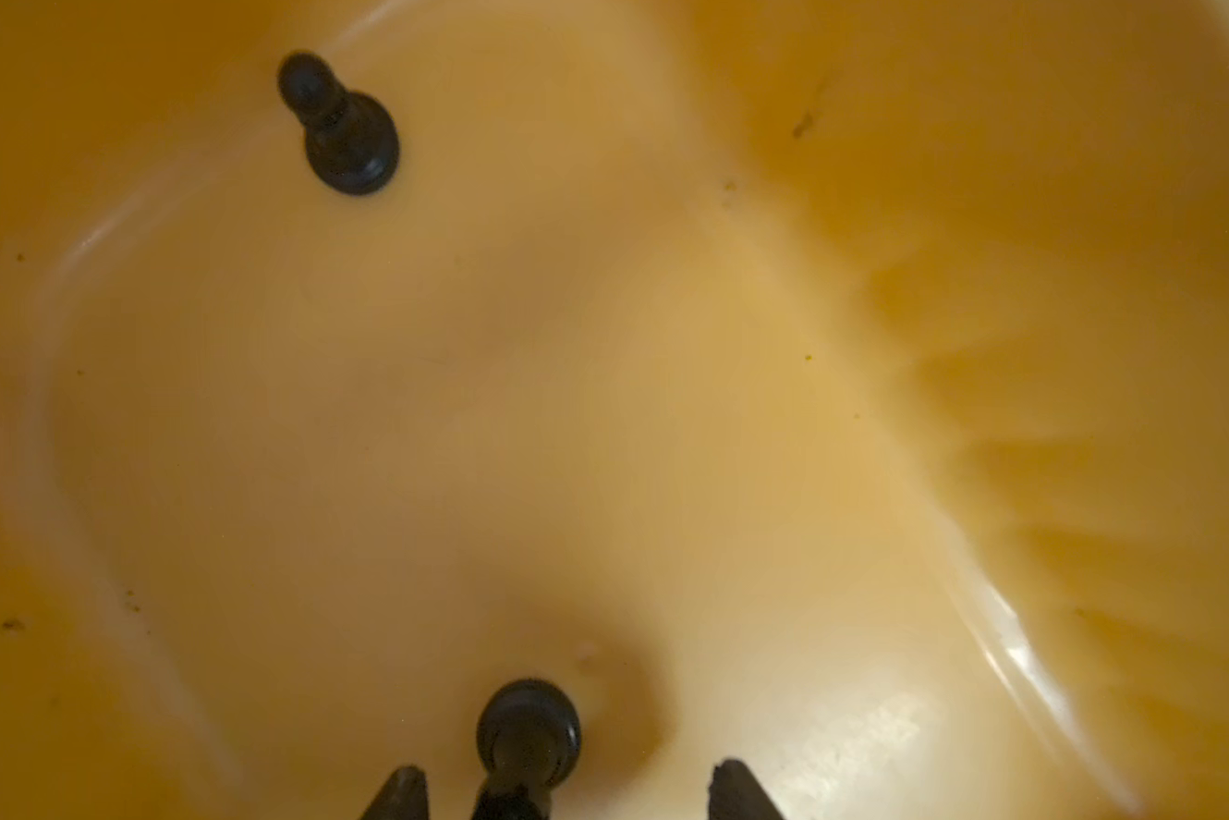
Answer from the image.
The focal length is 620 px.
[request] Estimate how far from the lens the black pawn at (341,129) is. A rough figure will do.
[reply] 11cm
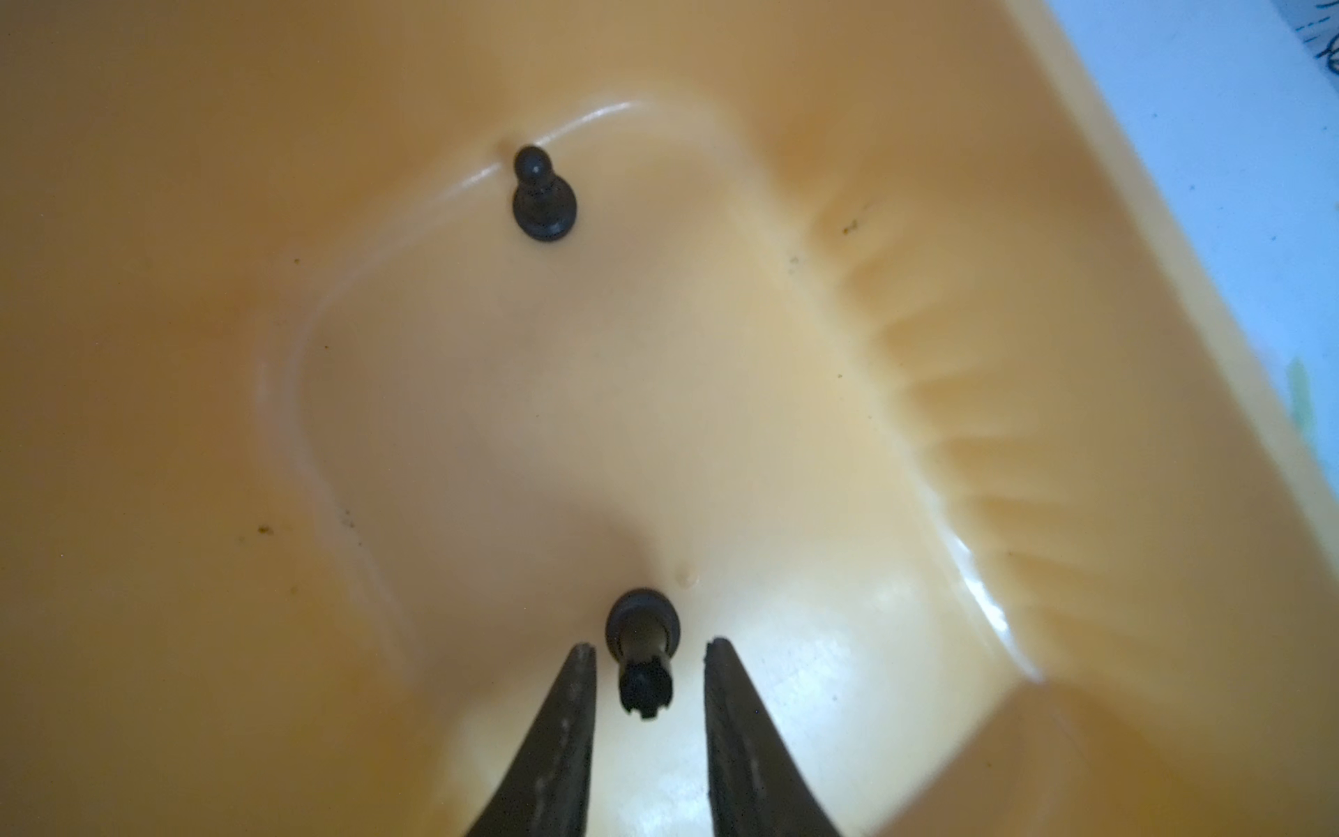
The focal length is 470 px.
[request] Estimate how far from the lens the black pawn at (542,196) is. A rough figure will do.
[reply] 11cm
